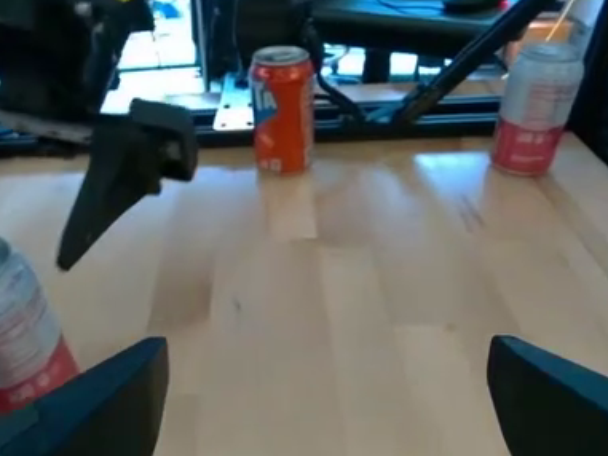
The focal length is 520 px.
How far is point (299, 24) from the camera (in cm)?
52.8
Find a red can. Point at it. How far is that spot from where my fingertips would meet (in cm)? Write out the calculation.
Where the fingertips would meet: pixel (320, 359), depth ~ 11.0 cm
Red can: pixel (546, 72), depth ~ 47.8 cm
Ahead = object depth - fingertip depth = 47.8 - 11.0 = 36.8 cm
Right of the fingertips ~ 24.5 cm
Down from the fingertips ~ -20.3 cm
Total distance = sqrt(ahead**2 + right**2 + down**2) = sqrt(36.8**2 + 24.5**2 + (-20.3)**2) = 48.6 cm
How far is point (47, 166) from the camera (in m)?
0.603
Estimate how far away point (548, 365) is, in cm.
8.8
